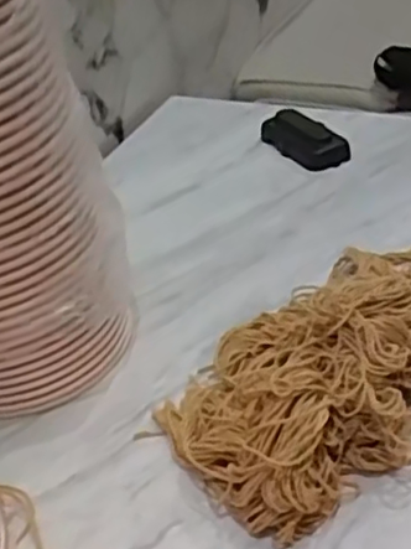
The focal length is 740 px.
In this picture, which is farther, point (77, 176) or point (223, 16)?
point (223, 16)

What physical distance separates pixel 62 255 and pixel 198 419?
0.135 m

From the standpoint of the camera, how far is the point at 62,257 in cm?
48.8

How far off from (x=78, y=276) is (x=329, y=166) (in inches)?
13.26

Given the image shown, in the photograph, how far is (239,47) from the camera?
3.731ft

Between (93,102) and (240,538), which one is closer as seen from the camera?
(240,538)

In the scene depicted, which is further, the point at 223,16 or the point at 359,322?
the point at 223,16

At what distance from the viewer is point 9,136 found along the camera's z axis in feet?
1.432

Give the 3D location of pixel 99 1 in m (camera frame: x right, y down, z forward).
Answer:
(-0.106, -0.278, 0.820)

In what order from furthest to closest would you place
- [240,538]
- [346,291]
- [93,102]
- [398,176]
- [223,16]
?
[223,16] → [93,102] → [398,176] → [346,291] → [240,538]

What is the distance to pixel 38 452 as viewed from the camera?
0.508 m

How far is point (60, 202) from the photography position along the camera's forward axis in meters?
0.479

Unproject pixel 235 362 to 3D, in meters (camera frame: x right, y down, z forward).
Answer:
(0.021, 0.061, 0.504)

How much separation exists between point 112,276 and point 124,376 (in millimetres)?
75

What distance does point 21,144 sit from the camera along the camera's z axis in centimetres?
44.4

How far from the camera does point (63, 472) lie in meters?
0.489

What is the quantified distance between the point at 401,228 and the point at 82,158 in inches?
11.51

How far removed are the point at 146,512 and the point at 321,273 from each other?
0.263 m

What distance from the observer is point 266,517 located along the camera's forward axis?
41.2cm

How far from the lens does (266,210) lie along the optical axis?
713 millimetres

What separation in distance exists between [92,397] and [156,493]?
0.110 metres

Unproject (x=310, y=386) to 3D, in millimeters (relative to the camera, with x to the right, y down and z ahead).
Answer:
(60, 64, 418)

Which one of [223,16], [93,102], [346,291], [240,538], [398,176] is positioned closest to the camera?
[240,538]
